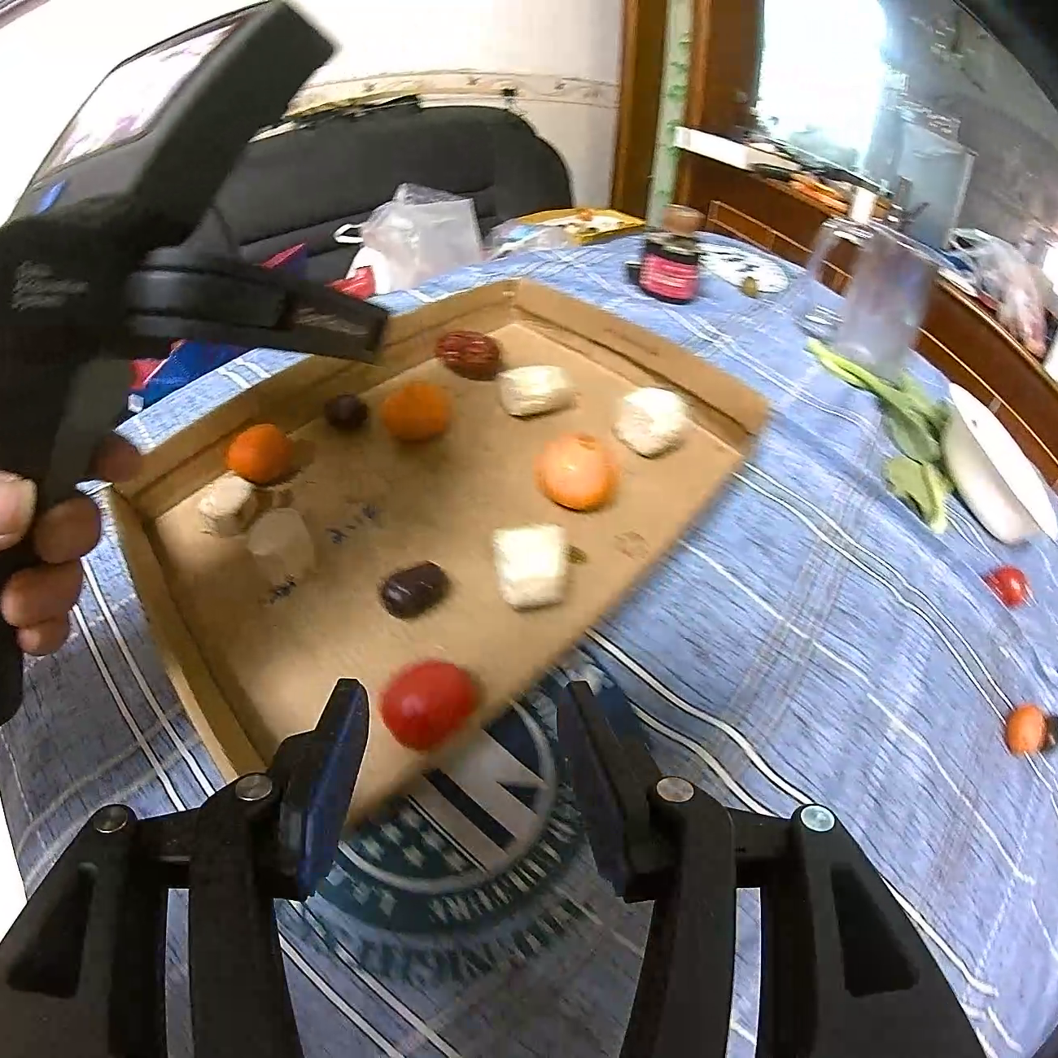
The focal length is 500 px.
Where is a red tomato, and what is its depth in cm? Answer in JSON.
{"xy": [428, 699], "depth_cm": 15.3}
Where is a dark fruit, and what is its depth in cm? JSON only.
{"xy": [415, 589], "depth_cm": 18.9}
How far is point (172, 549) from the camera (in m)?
0.224
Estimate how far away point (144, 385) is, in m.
0.570
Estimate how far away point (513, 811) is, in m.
0.155
